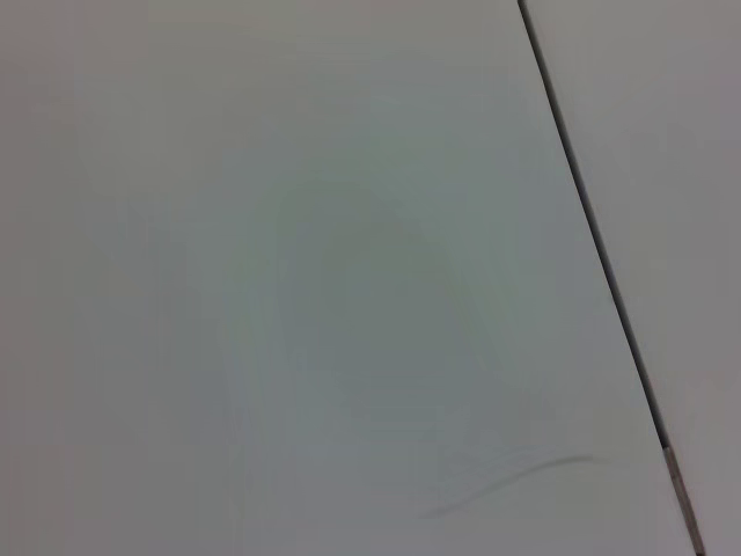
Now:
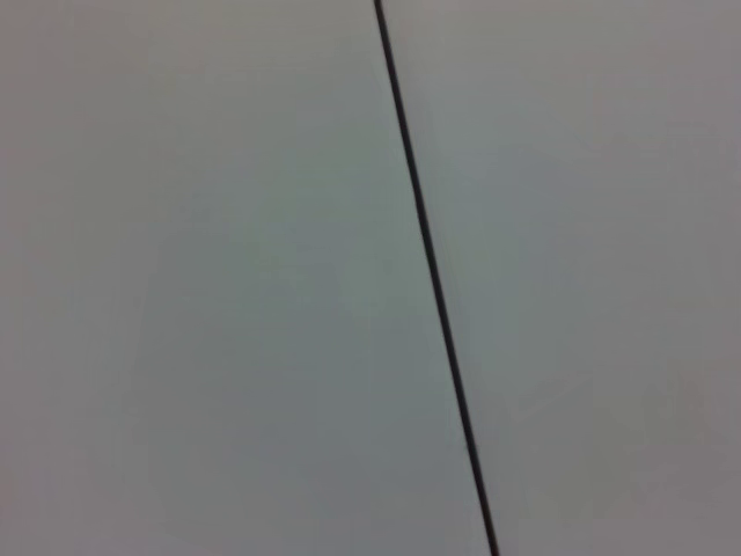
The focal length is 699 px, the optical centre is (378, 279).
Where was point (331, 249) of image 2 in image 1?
[477, 145]
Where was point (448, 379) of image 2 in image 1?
[593, 248]
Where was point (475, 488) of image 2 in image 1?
[626, 339]
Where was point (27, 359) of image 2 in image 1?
[231, 262]
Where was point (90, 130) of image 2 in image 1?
[261, 65]
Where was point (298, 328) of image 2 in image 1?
[455, 216]
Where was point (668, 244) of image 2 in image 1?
out of view
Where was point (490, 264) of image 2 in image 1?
[621, 143]
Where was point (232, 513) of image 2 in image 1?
[417, 376]
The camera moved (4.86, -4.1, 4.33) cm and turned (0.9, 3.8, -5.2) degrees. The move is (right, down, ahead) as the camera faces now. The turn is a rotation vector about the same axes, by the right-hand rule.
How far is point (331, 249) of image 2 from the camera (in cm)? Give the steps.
Same point in image 1: (477, 145)
Lens distortion: small
Corrected for the turn = (477, 145) rotated by (-0.9, -3.8, 5.2) degrees = (441, 165)
Shift in x = 441 - 331 = 110 px
Pixels from centre = 441 - 378 = 63 px
Depth = (focal length * move right - pixels from centre * move ahead) / shift = (699 * 4.86 - 63 * 4.33) / 110 = (3397.14 - 272.79) / 110 = 3124.35 / 110 = 28.4 cm
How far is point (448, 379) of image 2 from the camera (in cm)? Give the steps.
Same point in image 1: (593, 248)
Lens distortion: small
Corrected for the turn = (593, 248) rotated by (-0.9, -3.8, 5.2) degrees = (545, 277)
Shift in y = 277 - 379 = -102 px
Pixels from centre = 277 - 279 = -2 px
Depth = (focal length * move down - pixels from centre * move ahead) / shift = (699 * (-4.1) - (-2) * 4.33) / (-102) = (-2865.9 - (-8.66)) / (-102) = -2857.24 / (-102) = 28.0 cm
